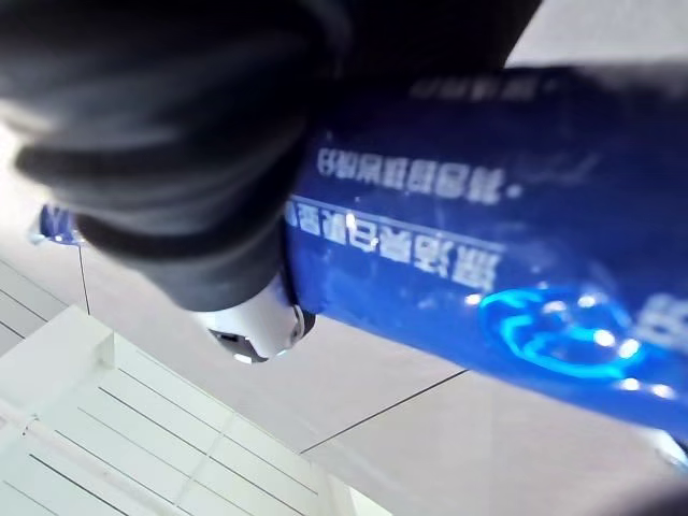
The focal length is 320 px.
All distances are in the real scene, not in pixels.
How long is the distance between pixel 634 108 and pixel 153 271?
82 mm

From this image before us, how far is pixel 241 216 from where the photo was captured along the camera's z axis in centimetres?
6.6

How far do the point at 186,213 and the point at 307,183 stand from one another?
0.025 meters

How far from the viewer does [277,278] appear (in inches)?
3.17

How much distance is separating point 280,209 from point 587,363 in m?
0.063

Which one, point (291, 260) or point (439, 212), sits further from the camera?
point (291, 260)

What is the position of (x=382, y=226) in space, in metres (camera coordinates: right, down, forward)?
(0.009, -0.008, 0.061)

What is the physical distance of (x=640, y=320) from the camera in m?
0.046

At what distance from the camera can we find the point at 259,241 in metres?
0.071

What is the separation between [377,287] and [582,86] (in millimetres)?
45

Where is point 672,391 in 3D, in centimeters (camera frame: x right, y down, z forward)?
(5.3, 1.9, 5.0)

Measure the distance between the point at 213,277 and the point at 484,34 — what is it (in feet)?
0.243

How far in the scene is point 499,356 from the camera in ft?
0.204

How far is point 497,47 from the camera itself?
67 millimetres

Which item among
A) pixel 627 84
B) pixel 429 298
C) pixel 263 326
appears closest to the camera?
pixel 627 84

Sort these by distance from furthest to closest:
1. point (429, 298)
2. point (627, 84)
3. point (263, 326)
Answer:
point (263, 326), point (429, 298), point (627, 84)

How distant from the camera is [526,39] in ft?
1.237

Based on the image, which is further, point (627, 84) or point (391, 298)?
point (391, 298)

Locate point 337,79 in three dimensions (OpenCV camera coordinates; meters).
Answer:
(0.001, -0.035, 0.061)

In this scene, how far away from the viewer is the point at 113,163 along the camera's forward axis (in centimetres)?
5.2

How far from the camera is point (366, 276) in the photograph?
69 mm

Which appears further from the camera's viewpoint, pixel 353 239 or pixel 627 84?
pixel 353 239

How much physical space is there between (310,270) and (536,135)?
0.050m
